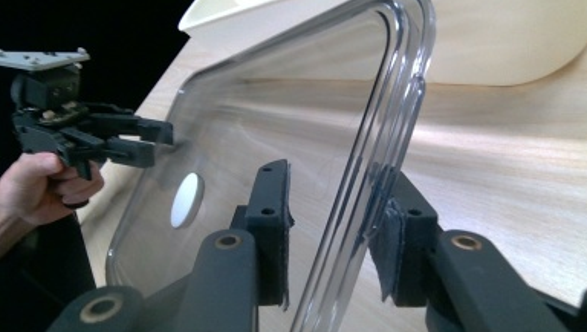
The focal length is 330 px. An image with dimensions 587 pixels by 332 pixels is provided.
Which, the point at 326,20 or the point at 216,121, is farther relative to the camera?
the point at 216,121

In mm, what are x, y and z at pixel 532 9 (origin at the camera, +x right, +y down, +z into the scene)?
(83, -54, 113)

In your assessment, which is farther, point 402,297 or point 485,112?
point 485,112

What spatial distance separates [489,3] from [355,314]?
0.124m

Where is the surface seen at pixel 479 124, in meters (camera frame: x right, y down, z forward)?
(0.084, -0.019, 0.149)

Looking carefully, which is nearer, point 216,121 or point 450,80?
point 450,80

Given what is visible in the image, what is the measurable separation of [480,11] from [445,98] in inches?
2.11

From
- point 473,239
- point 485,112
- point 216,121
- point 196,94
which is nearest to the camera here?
point 473,239

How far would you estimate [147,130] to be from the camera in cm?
34.7

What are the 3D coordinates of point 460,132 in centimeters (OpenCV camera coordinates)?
(7.8, -1.6, 15.2)

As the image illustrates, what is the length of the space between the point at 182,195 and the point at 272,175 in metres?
0.214

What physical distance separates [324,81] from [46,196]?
0.309m

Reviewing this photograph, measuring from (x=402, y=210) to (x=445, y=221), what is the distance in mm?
74

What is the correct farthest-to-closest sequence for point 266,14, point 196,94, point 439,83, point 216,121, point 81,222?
point 81,222 > point 196,94 > point 216,121 > point 266,14 > point 439,83

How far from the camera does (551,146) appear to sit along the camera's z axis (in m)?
0.125

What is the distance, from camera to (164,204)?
30.7 centimetres

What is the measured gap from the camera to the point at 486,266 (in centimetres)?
6.1

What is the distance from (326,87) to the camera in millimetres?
230

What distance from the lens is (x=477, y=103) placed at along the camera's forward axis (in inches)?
6.07

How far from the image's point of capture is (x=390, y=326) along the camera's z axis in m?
0.128

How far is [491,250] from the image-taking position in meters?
0.065

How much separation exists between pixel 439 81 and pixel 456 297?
0.135 meters

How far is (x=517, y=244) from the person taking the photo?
0.116 m
